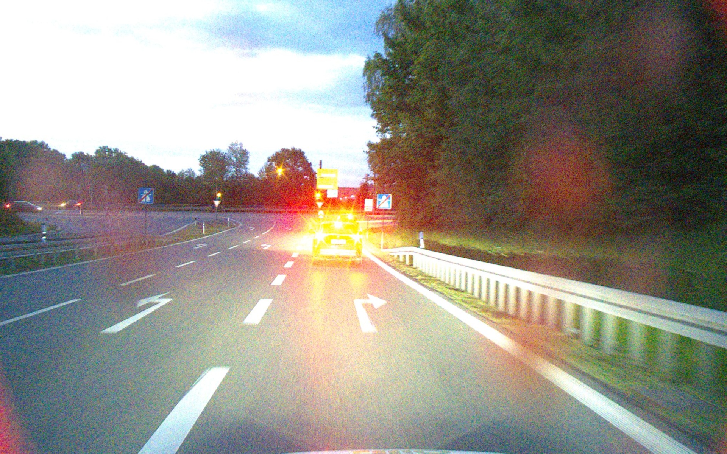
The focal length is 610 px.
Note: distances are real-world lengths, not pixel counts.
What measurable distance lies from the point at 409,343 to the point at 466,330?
4.38 ft

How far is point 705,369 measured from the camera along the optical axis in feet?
21.8

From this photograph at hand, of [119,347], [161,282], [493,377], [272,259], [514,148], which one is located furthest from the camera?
[272,259]

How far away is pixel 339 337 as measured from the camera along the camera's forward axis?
27.6ft

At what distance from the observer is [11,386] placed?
19.0ft

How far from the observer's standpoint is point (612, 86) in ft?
43.6

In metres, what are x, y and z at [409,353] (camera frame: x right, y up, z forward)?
(0.48, -1.50, 7.35)

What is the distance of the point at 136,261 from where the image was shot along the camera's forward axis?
947 inches

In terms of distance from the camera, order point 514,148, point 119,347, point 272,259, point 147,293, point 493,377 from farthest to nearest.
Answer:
point 272,259 → point 514,148 → point 147,293 → point 119,347 → point 493,377

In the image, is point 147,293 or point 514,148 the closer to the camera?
point 147,293

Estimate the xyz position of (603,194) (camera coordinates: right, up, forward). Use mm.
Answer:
(5033, 598, 13157)

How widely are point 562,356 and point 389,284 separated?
9250mm

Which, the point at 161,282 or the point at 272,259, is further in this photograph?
the point at 272,259

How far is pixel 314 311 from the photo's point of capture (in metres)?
10.9

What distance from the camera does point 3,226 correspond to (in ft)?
142

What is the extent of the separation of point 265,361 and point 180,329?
259cm

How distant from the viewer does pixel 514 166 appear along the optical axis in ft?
63.6

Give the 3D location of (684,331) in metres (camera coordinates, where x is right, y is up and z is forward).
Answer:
(3.12, -1.03, 6.06)

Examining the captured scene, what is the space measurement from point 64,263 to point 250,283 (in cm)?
1026

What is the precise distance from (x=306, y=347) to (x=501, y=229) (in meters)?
13.7

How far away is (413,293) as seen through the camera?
46.9ft

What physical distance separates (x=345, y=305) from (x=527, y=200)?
9.09m

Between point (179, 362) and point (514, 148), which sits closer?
point (179, 362)
